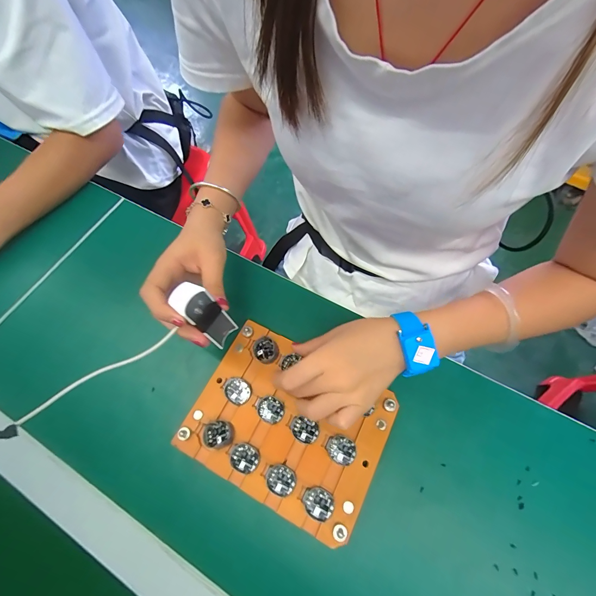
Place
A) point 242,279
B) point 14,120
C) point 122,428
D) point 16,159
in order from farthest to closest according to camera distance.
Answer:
point 16,159 > point 14,120 > point 242,279 > point 122,428

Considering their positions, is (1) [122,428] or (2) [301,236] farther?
(2) [301,236]

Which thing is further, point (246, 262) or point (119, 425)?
point (246, 262)

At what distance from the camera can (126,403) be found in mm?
337

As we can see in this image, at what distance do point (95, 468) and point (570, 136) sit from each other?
1.443 ft

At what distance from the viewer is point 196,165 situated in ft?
2.661

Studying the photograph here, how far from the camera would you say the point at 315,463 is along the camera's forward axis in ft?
1.004

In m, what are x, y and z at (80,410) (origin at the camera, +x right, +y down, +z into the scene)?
(-0.218, 0.113, 0.316)

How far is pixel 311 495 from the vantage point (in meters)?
0.293

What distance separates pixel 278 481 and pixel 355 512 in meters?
0.076

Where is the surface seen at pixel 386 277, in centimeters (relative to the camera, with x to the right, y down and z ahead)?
(10.4, -2.4, 36.8)

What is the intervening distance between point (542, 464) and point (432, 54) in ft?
1.205

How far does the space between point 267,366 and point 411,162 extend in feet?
0.794

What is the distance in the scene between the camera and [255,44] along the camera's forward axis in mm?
197

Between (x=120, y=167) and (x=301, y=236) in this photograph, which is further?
(x=120, y=167)

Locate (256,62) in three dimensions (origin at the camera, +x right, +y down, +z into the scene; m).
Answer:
(-0.027, -0.153, 0.204)

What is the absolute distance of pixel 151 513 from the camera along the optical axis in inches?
11.71

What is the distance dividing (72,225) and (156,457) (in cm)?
34.4

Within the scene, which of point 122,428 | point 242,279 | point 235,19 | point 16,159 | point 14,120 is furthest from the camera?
point 16,159

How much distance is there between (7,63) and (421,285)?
0.566 meters

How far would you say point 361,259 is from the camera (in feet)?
1.142

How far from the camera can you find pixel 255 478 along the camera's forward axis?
29.9 centimetres

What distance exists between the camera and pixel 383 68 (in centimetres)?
17.6
